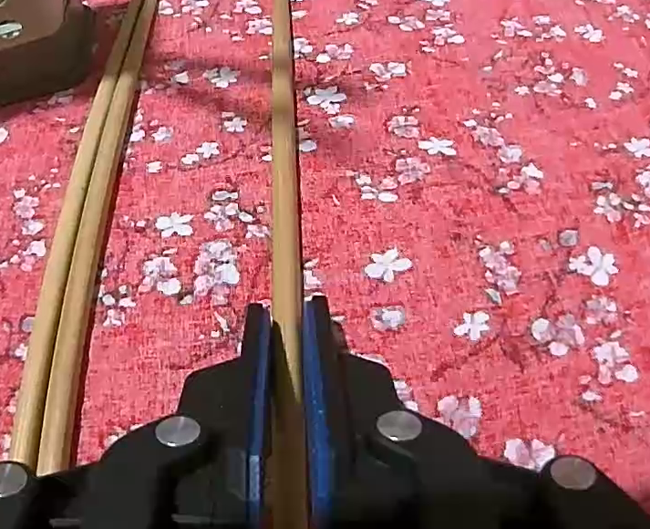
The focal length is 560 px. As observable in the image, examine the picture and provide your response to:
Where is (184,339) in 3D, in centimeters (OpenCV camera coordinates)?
(-3.4, 1.9, 13.4)

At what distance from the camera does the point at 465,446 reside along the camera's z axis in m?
0.08

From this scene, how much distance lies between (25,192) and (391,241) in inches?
4.55

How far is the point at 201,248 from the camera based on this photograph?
14.8 centimetres

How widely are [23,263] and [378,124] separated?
115mm

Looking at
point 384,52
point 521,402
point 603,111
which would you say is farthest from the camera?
point 384,52

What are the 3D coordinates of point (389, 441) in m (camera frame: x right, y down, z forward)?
(0.009, 0.025, 0.077)

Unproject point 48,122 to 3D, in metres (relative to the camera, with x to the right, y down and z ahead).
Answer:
(-0.099, -0.048, 0.180)

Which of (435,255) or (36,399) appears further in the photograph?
(435,255)

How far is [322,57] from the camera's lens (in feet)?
0.62

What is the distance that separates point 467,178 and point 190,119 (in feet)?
0.29

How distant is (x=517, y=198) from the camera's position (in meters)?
0.15

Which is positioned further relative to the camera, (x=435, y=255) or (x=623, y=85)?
(x=623, y=85)

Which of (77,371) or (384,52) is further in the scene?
(384,52)

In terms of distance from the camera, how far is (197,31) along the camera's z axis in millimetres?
202

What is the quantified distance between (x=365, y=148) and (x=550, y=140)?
5.8cm

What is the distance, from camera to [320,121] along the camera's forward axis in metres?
0.17

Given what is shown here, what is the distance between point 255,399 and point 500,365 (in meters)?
0.07

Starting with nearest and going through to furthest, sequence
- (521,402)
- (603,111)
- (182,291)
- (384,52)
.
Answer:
(521,402)
(182,291)
(603,111)
(384,52)

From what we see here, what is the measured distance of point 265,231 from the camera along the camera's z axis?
0.15 m

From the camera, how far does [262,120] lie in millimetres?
173

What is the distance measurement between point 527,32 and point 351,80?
0.248 feet

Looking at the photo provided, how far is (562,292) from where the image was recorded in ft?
0.44
